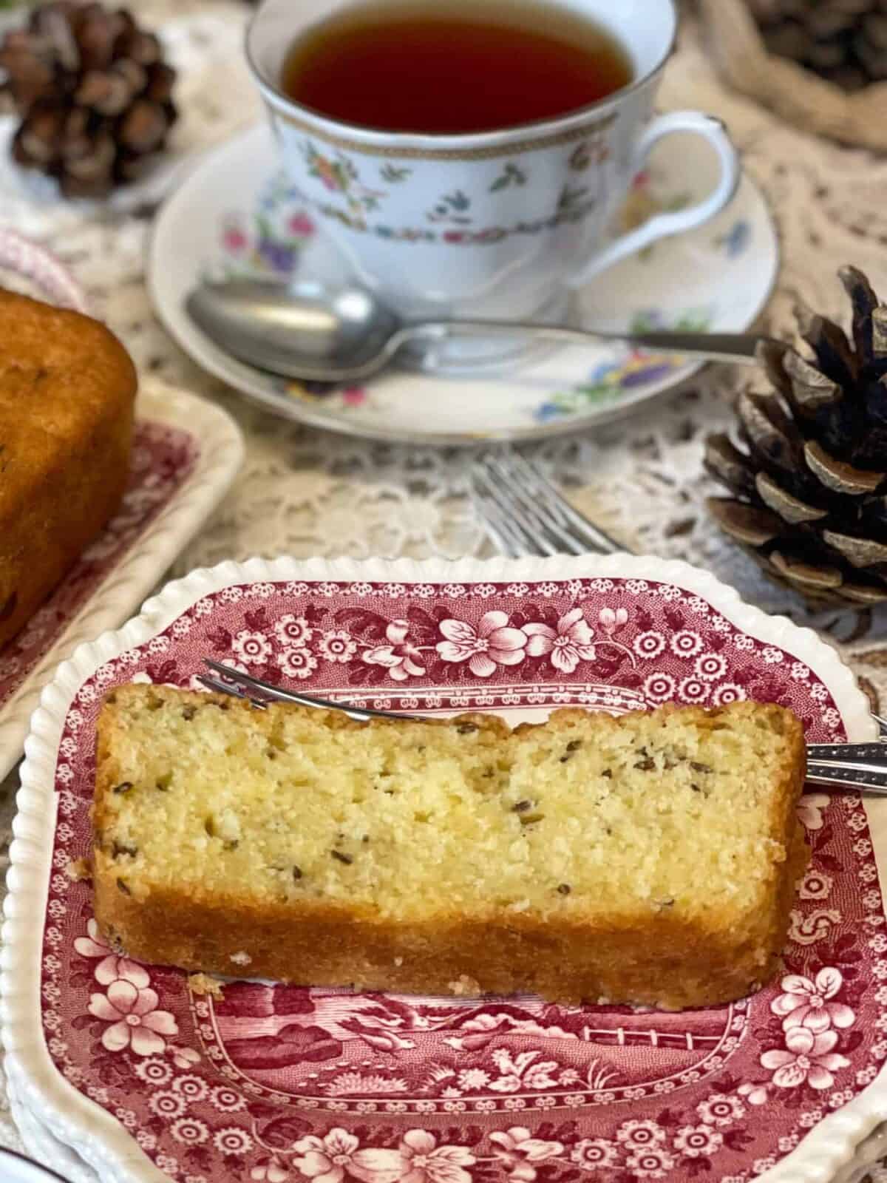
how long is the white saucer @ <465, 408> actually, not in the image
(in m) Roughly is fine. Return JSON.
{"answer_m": 0.13}

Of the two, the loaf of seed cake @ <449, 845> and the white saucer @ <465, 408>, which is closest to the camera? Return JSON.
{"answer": "loaf of seed cake"}

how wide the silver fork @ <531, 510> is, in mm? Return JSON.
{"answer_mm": 17}

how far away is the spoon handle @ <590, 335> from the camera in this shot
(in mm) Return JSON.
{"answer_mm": 432}

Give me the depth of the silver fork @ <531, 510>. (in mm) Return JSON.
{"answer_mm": 412}

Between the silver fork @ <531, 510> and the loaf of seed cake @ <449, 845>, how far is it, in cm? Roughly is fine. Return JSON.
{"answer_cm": 9}

